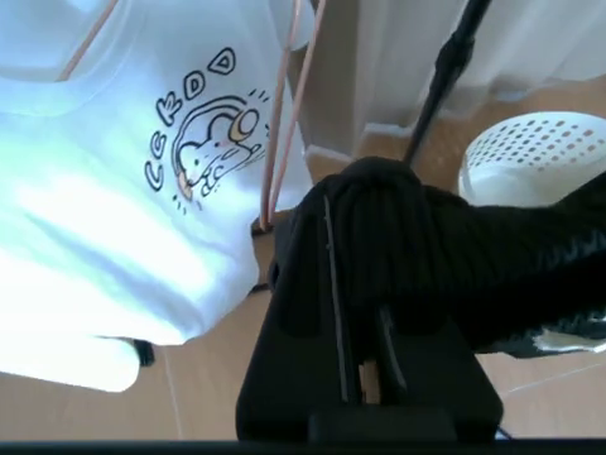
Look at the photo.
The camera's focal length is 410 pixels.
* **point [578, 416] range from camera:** 106.5 cm
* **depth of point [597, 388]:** 107.9 cm
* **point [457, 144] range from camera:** 127.7 cm
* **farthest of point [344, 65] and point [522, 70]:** Point [522, 70]
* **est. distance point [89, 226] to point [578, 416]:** 126.3 cm
